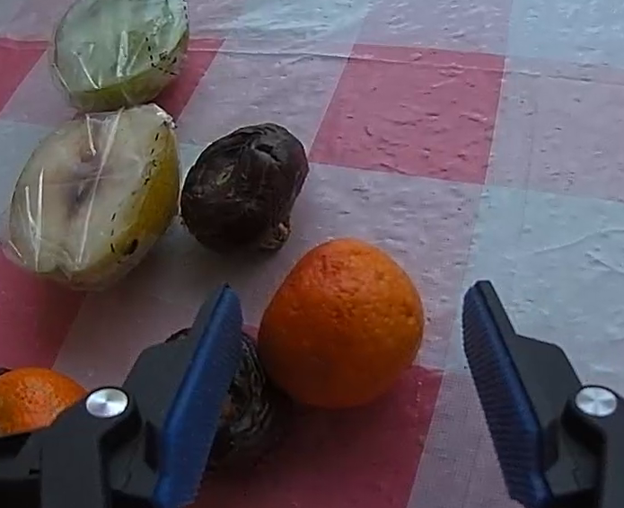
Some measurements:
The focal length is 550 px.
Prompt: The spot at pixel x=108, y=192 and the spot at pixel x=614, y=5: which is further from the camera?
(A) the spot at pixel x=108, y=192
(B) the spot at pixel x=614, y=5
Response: B

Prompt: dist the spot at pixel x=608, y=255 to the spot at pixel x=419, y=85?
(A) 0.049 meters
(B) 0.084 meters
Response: B

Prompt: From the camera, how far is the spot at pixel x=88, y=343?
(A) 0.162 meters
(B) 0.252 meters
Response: A

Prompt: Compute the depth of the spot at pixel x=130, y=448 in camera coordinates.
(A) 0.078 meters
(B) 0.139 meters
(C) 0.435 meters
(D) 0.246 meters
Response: A

